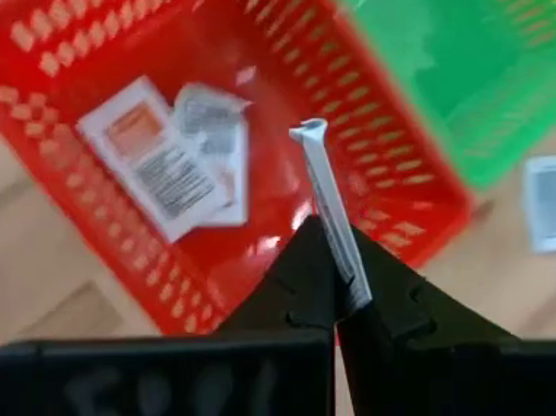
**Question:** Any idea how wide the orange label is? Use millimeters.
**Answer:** 21 mm

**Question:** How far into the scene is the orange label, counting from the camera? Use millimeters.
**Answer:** 195 mm

